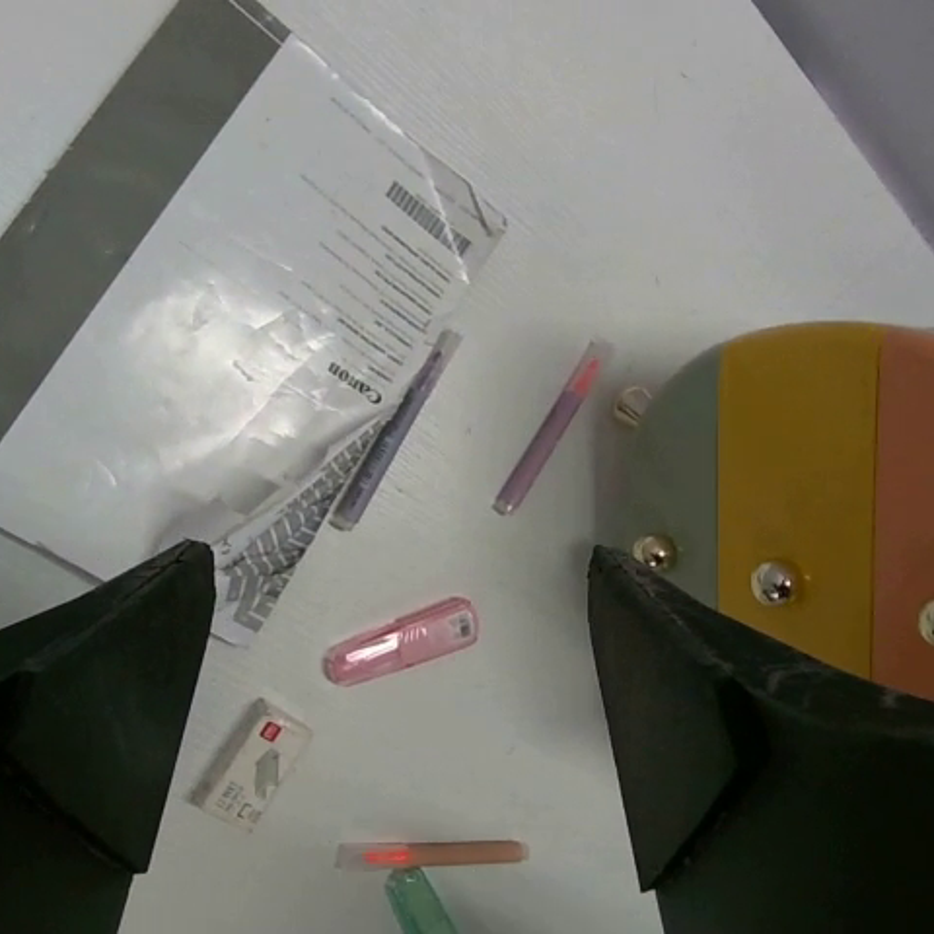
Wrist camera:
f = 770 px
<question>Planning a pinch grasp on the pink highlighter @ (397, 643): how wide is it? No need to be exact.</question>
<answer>Approx. 1 inch.</answer>
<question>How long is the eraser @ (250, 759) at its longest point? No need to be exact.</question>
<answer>Approx. 2 inches.</answer>
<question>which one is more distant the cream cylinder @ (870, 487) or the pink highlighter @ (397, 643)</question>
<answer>The pink highlighter.</answer>
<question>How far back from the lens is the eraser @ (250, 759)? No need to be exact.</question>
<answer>Approx. 15 inches.</answer>
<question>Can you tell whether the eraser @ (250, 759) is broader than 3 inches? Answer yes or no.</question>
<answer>No.</answer>
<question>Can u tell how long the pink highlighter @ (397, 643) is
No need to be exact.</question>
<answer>Approx. 4 inches.</answer>
